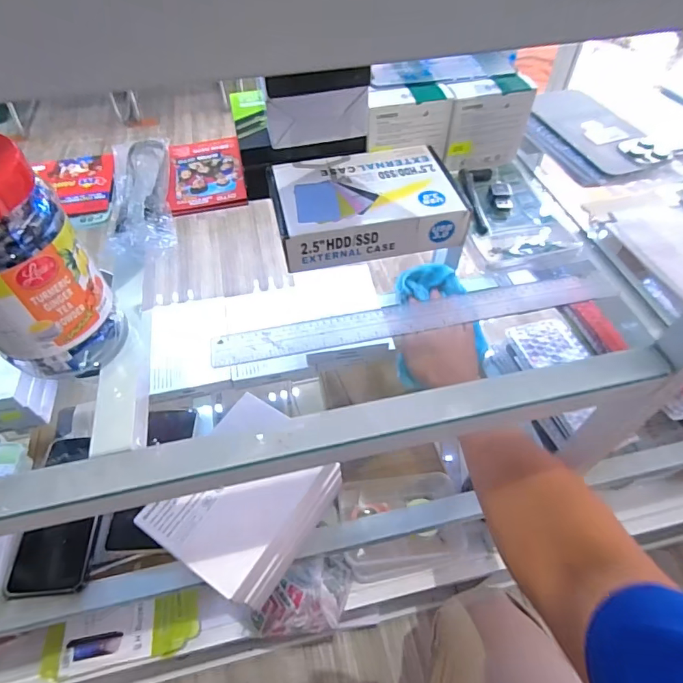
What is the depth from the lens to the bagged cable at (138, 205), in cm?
41.1
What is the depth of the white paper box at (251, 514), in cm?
42.8
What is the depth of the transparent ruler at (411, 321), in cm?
33.0
